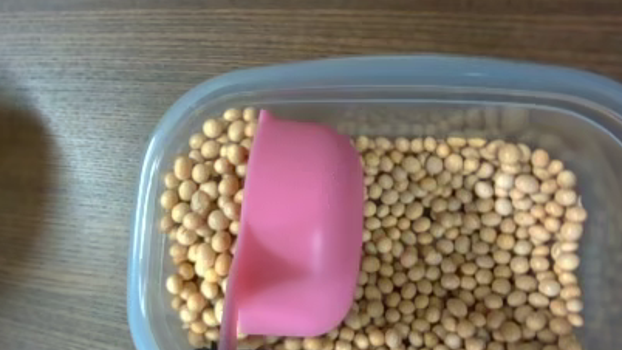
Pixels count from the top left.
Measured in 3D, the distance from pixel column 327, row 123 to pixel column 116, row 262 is 13.3 cm.
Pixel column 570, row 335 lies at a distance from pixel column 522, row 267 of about 2.6 cm.
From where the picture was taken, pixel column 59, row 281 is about 24.3 cm away.
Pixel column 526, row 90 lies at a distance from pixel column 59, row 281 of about 22.5 cm.
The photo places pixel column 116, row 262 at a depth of 23.9 cm.
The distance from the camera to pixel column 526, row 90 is 14.8 cm.
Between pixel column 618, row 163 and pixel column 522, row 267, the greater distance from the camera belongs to pixel column 522, row 267.
